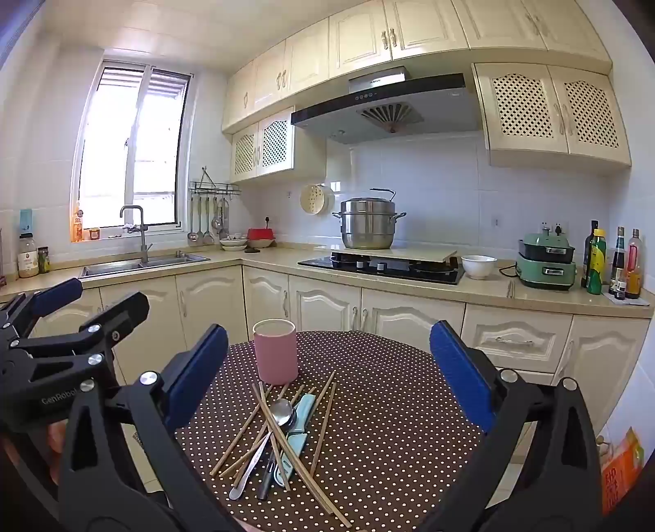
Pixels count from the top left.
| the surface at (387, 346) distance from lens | 2 ft |
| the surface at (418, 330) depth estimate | 3 ft |
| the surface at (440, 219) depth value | 4 ft |
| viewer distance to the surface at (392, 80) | 3 ft |
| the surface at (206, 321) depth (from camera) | 4 ft |
